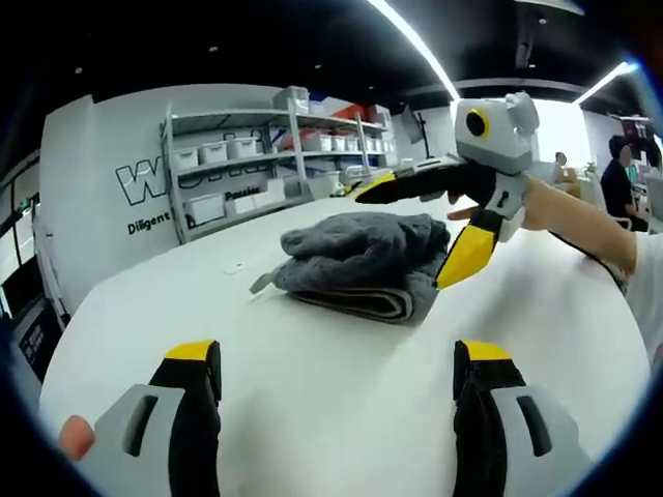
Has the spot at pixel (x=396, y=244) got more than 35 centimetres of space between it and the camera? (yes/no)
no
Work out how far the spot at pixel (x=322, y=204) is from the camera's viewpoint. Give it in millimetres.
1057 millimetres
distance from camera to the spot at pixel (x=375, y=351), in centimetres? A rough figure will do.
15 centimetres
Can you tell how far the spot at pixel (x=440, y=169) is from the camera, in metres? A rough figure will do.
0.20 metres
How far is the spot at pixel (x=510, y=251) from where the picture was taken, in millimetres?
254 millimetres
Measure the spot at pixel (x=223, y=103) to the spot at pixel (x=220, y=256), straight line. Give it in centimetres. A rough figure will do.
290 centimetres
